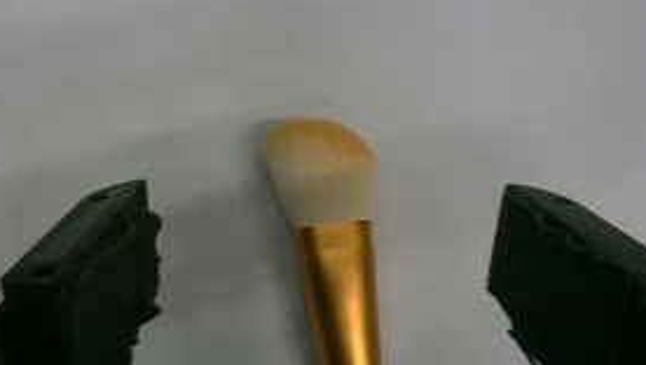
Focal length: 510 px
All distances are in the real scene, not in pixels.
- Euclidean the point at (413, 195)–the point at (132, 324): 10.5 cm
- the point at (560, 188) depth: 17.4 cm
- extra camera distance the point at (282, 106) compared to the point at (141, 235): 7.5 cm
